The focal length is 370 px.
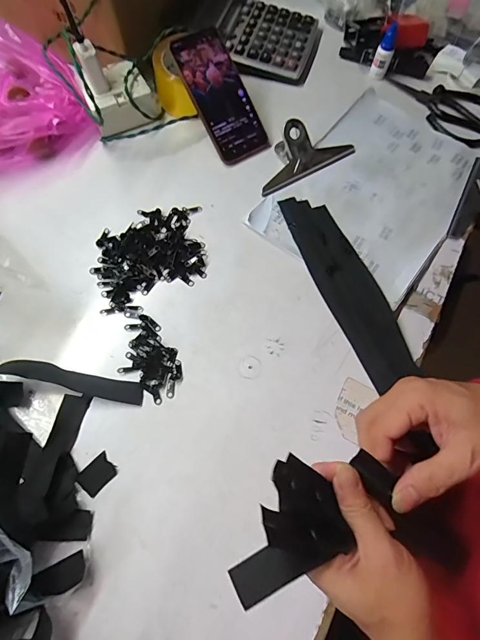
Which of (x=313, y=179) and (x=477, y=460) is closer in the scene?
(x=477, y=460)

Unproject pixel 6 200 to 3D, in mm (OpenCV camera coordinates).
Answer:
(-305, -157, 489)

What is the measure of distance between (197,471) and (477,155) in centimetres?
55.5

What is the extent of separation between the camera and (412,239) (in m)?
0.47

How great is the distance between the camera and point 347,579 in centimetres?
24.3

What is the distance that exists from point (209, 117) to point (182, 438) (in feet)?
1.34

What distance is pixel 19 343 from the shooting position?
1.372 feet

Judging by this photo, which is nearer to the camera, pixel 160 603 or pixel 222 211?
pixel 160 603

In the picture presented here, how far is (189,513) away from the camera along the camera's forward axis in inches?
13.79

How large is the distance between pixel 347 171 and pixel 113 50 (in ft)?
1.22

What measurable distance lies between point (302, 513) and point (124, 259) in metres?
0.34

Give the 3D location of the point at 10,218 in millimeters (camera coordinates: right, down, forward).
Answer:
(-294, -130, 479)

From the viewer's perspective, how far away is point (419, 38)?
57.6 centimetres

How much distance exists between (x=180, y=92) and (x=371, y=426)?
1.586 feet

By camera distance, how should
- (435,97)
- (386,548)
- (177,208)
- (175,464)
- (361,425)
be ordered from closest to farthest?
(386,548)
(361,425)
(175,464)
(177,208)
(435,97)

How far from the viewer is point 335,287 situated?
1.424ft

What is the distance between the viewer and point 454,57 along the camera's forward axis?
0.58 m

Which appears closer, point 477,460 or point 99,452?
point 477,460

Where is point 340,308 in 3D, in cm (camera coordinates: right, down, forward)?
(11.5, -1.4, 42.8)

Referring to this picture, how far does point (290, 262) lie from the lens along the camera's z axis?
0.46 metres

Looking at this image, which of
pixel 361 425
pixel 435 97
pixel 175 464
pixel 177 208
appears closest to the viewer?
pixel 361 425

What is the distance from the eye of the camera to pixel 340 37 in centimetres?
63.9

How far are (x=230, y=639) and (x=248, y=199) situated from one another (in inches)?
18.40
